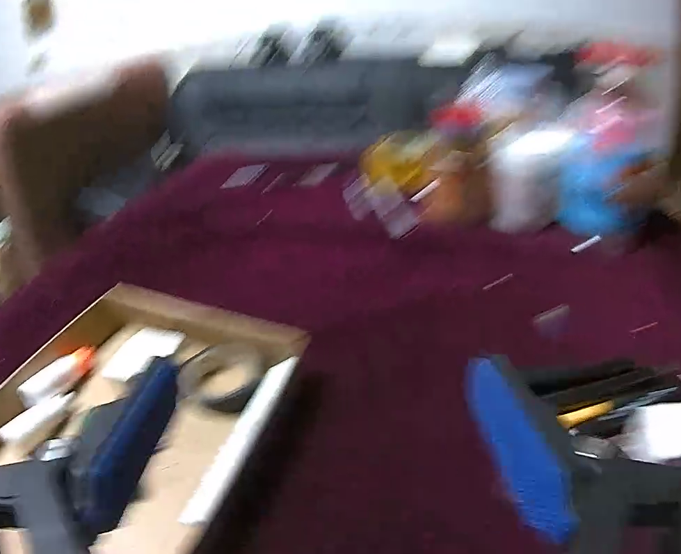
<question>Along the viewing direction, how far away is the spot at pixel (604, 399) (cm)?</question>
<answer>I'd say 24.8 cm.</answer>
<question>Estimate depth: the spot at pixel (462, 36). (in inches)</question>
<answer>It's 55.8 in away.</answer>
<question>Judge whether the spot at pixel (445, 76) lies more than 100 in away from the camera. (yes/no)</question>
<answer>no</answer>
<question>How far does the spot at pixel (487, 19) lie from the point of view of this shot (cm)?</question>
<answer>It's about 135.7 cm away.</answer>
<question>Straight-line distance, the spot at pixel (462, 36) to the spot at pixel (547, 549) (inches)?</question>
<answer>65.8 in or so.</answer>
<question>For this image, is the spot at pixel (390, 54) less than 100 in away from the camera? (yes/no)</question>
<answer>yes</answer>
